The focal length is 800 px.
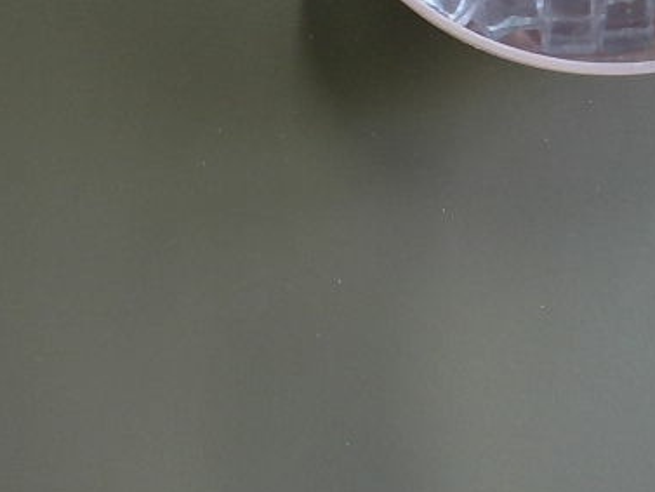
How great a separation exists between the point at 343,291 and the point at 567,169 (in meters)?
0.107

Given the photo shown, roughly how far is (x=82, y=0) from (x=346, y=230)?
0.503ft

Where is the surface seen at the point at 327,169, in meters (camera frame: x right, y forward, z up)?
(0.000, 0.343, 0.033)

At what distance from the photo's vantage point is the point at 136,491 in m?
0.363

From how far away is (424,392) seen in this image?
1.121 ft

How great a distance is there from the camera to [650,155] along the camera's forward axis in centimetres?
32.2

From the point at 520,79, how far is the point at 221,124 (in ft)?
0.423

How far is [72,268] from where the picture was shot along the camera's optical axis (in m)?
0.362

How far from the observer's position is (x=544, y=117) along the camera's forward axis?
328 millimetres

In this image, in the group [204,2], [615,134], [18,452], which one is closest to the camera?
[615,134]

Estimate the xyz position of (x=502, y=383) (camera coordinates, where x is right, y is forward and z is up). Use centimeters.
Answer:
(7.4, 33.6, -5.8)

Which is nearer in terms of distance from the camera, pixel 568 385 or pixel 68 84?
pixel 568 385

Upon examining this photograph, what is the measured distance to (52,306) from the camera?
0.365 meters

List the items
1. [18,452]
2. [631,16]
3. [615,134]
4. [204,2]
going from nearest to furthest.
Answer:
[631,16]
[615,134]
[204,2]
[18,452]

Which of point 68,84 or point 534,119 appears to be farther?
point 68,84

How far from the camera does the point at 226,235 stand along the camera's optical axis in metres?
0.351

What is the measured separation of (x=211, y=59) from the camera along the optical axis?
1.142 feet

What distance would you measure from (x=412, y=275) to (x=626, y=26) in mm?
131

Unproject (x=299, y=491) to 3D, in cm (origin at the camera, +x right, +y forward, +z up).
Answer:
(-1.2, 35.2, -10.5)

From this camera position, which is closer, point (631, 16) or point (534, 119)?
point (631, 16)

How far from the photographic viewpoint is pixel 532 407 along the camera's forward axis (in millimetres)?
335

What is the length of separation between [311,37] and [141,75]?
76 millimetres

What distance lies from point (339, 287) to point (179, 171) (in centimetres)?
8.6
